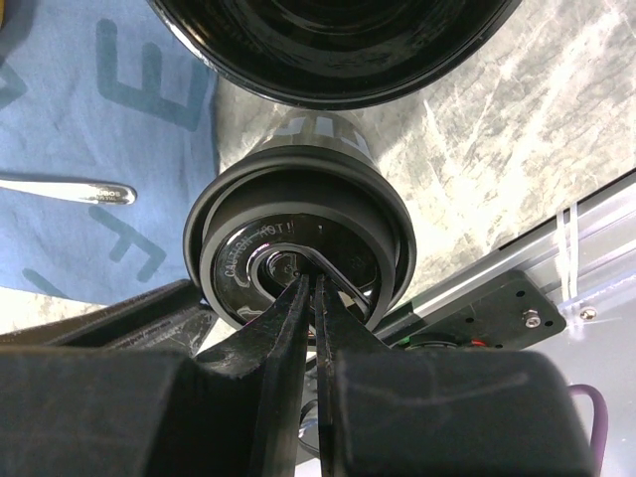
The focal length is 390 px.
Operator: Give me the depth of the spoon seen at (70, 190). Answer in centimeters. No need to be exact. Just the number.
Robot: 25
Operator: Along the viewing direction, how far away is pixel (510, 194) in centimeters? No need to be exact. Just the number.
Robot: 23
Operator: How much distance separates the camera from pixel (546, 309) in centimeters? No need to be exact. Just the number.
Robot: 27
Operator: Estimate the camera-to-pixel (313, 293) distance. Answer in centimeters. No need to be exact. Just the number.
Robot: 14
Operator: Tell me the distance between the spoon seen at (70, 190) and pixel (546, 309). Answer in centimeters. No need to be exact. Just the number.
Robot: 33
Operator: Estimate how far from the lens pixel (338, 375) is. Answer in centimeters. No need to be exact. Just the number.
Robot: 4
